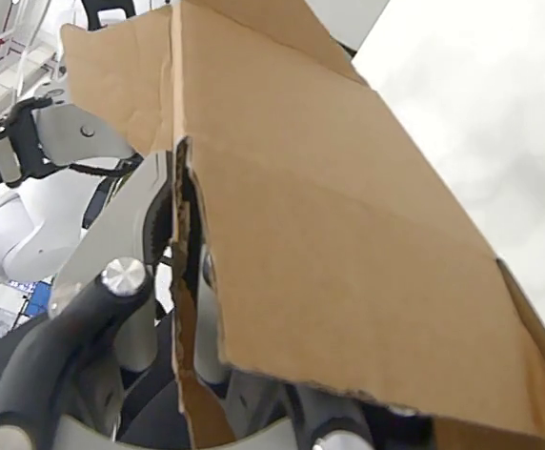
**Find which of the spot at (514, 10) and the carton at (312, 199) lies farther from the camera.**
the spot at (514, 10)

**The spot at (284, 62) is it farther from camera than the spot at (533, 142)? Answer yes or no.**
no

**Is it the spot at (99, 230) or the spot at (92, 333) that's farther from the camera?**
The spot at (99, 230) sits farther back.

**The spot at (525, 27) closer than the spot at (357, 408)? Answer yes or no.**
no

